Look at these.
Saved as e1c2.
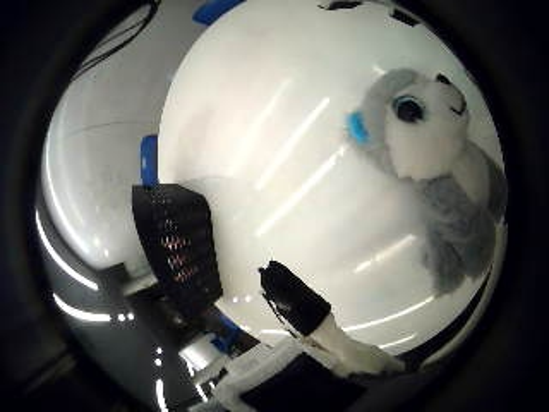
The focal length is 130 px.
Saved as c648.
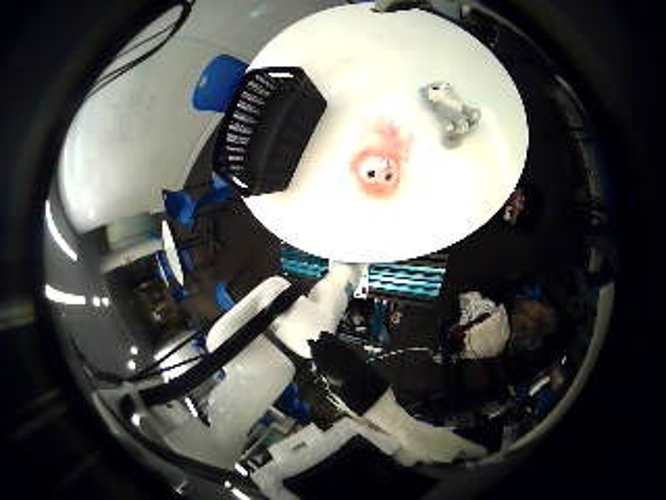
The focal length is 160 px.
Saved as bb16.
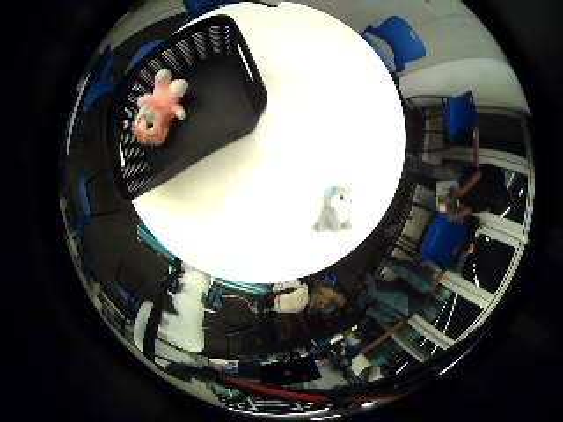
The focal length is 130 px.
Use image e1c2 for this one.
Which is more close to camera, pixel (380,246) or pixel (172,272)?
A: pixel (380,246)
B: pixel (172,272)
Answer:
A
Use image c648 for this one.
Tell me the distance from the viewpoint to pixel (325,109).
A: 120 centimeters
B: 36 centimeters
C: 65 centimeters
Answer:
B
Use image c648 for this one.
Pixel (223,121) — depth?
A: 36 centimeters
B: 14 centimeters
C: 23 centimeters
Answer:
A
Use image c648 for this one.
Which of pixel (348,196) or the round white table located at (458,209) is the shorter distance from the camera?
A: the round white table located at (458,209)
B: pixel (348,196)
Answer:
A
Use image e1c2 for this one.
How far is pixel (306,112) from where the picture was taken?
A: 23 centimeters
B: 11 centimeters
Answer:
B
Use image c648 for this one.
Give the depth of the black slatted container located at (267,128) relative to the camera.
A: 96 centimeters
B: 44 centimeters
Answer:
B
